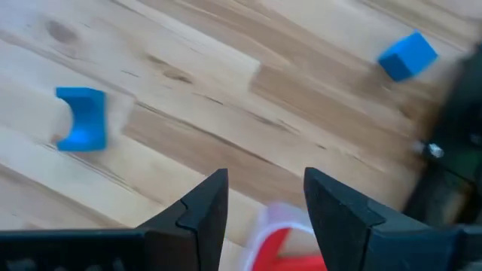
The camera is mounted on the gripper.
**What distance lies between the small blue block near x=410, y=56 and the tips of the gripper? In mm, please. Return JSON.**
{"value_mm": 205}

